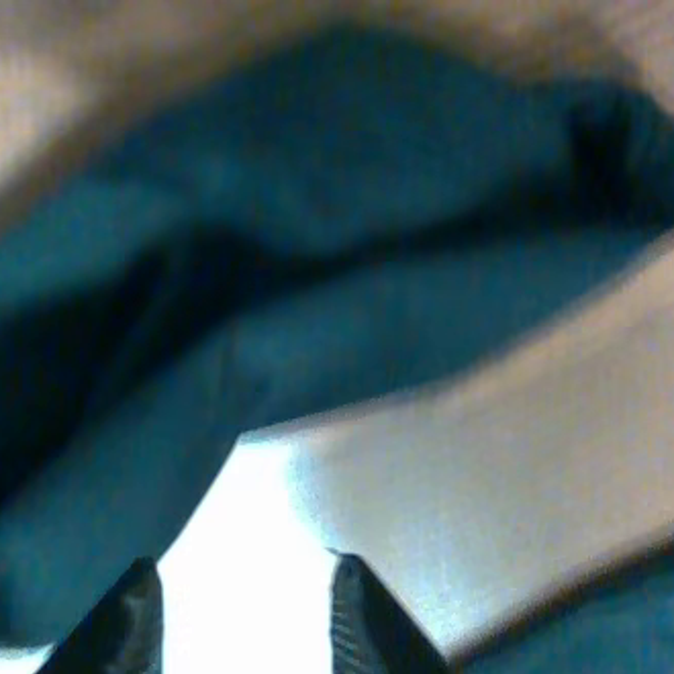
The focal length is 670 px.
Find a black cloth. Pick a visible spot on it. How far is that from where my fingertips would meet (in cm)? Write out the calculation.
Where the fingertips would meet: pixel (247, 608), depth ≈ 9.5 cm
Black cloth: pixel (366, 207), depth ≈ 17.8 cm
Ahead = object depth - fingertip depth = 17.8 - 9.5 = 8.3 cm
Right of the fingertips ≈ 3.2 cm
Down from the fingertips ≈ -7.7 cm
Total distance = √(ahead² + right² + down²) = √(8.3² + 3.2² + (-7.7)²) = 11.8 cm
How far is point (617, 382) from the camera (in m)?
0.210
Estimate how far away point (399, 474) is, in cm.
21.1
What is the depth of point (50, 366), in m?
0.180
